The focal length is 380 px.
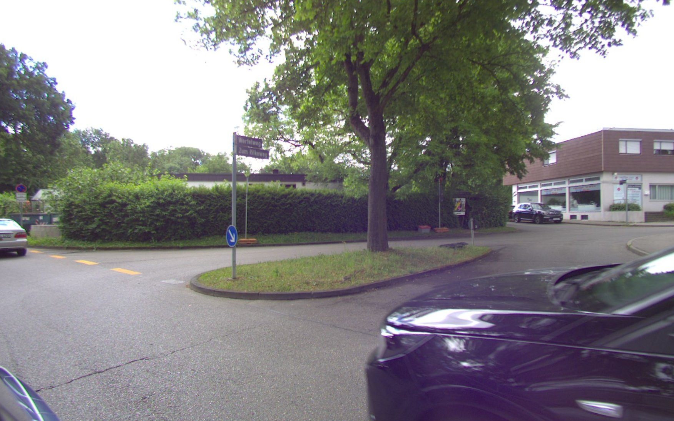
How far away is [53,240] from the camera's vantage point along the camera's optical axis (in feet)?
57.9

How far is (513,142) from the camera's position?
21.8 m

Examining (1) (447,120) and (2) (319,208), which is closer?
(1) (447,120)

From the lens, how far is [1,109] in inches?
1395

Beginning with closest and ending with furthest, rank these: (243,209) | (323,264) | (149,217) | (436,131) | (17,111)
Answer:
(323,264) → (436,131) → (149,217) → (243,209) → (17,111)

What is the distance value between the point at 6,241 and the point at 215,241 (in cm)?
734

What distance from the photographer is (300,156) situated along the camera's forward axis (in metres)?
30.5

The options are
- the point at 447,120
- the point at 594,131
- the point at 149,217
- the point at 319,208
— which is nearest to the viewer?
the point at 447,120

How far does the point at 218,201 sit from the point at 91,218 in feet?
18.5

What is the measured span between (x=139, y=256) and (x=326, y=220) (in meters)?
9.18

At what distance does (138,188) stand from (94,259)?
5369 millimetres

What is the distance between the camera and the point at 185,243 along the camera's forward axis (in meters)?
17.2

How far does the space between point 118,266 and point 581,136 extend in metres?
34.8

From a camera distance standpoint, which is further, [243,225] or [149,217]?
[243,225]

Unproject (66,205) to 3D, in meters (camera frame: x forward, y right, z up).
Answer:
(17.46, -12.44, 0.24)

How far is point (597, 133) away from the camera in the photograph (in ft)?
100

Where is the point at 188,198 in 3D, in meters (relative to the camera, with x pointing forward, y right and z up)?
(17.24, -6.75, 0.53)

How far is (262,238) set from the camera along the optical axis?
18.4 metres

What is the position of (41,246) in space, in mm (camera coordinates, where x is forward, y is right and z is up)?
(17066, -13251, -1563)

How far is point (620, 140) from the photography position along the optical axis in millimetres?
30331

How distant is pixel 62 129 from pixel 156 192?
102 ft

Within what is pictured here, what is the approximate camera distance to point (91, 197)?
673 inches

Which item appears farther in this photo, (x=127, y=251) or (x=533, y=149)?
(x=533, y=149)
